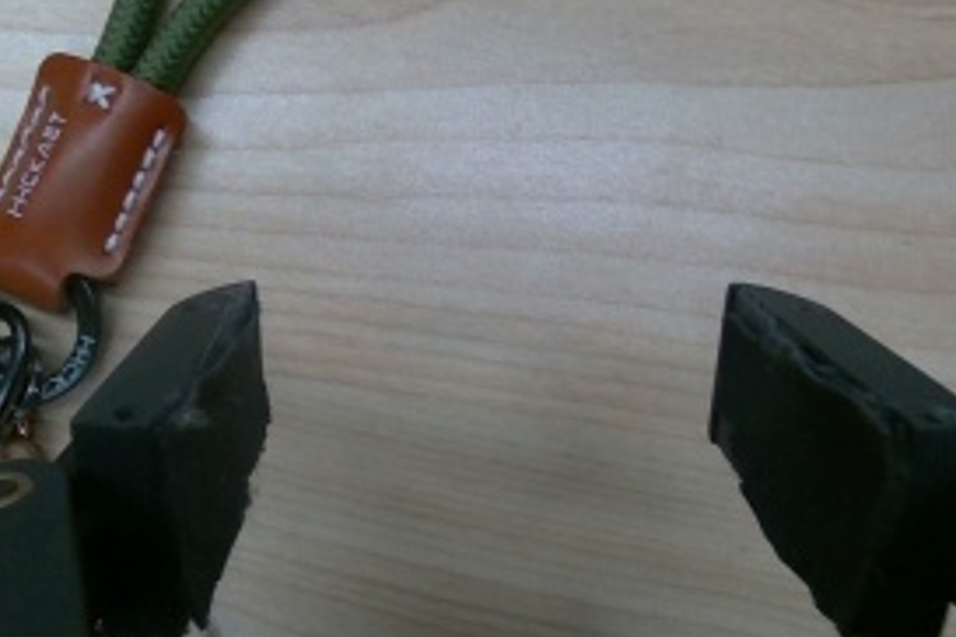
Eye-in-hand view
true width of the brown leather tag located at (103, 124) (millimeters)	23
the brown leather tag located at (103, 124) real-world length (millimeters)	38
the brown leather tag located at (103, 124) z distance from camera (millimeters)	120
